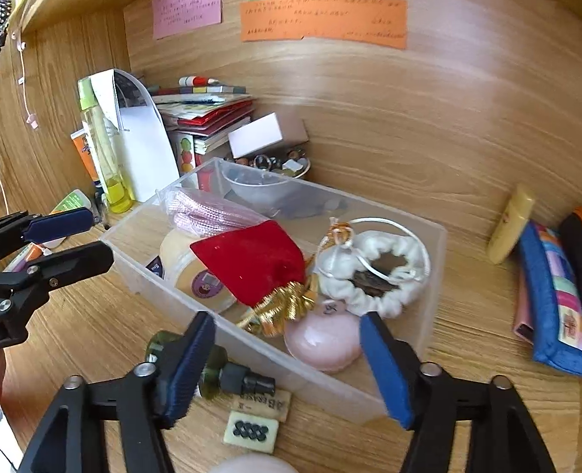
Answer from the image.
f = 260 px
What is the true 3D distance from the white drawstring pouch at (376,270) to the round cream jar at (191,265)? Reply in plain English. About 12.8 centimetres apart.
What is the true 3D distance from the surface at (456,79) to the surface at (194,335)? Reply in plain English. About 32.9 centimetres apart.
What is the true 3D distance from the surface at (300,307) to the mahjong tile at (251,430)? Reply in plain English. About 9.2 centimetres apart.
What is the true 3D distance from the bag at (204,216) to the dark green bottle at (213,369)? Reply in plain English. About 11.9 centimetres apart.
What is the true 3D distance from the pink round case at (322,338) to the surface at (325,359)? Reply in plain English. About 1.5 centimetres apart.
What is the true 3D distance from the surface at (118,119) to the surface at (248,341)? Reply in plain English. About 24.8 centimetres apart.
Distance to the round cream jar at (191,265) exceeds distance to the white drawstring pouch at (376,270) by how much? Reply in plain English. About 2.8 centimetres further away.
